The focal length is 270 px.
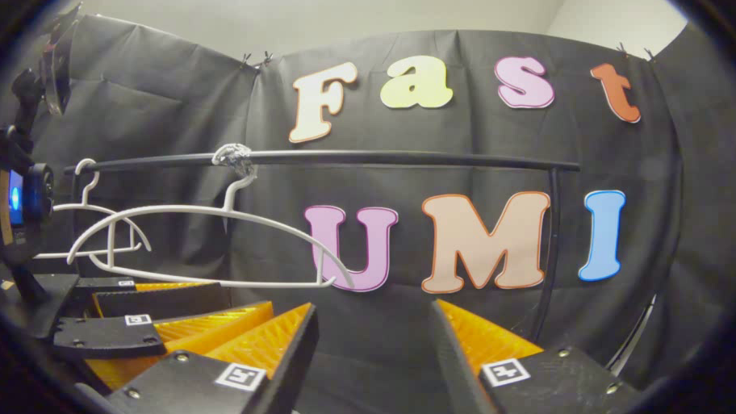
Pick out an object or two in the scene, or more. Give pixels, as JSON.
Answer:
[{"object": "hanger", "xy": [208, 241]}]

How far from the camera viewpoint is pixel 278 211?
0.848 meters

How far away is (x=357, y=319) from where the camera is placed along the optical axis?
2.362 feet

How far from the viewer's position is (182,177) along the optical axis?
70.3 cm

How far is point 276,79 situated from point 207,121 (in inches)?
13.49

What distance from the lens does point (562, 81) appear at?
0.530m

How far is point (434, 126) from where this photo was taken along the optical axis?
0.677 meters

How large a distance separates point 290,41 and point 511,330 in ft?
4.936

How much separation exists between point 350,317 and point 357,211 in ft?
1.236

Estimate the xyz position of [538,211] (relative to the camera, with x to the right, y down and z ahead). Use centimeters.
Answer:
(43.5, 1.5, 55.0)

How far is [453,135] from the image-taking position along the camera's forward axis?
657 mm

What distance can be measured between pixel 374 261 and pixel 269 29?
4.203 ft

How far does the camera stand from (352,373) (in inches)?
27.53

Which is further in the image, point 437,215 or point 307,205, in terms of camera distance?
point 307,205

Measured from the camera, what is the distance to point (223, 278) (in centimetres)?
82.6

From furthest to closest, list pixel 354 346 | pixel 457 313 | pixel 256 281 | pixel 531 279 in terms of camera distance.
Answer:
1. pixel 256 281
2. pixel 354 346
3. pixel 531 279
4. pixel 457 313

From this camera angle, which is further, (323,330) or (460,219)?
(323,330)

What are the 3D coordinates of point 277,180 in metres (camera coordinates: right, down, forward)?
(-0.320, -0.104, 0.858)
